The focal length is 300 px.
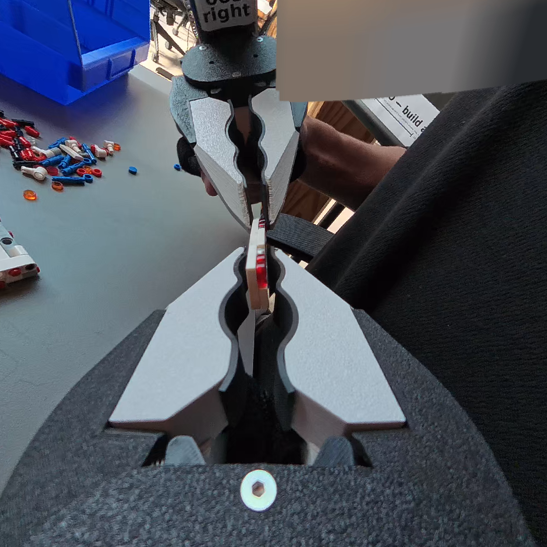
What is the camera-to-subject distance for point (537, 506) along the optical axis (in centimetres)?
12.5

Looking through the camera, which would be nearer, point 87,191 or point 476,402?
point 476,402

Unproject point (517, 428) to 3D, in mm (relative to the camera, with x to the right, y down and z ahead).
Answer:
(111, 72, 138)

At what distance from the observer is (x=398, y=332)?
199 millimetres

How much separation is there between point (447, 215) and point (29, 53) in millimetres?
397

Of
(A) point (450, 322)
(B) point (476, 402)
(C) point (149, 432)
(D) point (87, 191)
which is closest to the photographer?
(C) point (149, 432)

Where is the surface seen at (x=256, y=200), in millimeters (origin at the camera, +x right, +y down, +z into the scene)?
(-15, -62, 255)

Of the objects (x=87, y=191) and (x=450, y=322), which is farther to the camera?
(x=87, y=191)

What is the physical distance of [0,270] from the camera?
6.38 inches

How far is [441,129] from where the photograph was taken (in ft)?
0.717

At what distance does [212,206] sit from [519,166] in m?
0.262

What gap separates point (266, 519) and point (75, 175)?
1.001 feet

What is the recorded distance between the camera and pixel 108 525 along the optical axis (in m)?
0.043

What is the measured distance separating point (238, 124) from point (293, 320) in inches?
7.09

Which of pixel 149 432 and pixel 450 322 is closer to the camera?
pixel 149 432

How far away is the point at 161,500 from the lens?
0.152 ft

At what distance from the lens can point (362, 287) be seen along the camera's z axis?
223 mm

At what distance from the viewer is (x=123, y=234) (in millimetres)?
244

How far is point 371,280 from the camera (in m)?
0.220

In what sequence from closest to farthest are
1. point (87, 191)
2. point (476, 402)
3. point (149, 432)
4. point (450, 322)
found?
point (149, 432) → point (476, 402) → point (450, 322) → point (87, 191)

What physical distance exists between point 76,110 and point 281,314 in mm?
364

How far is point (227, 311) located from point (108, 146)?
293 mm

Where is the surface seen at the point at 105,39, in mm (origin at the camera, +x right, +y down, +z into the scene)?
(-243, -335, 430)
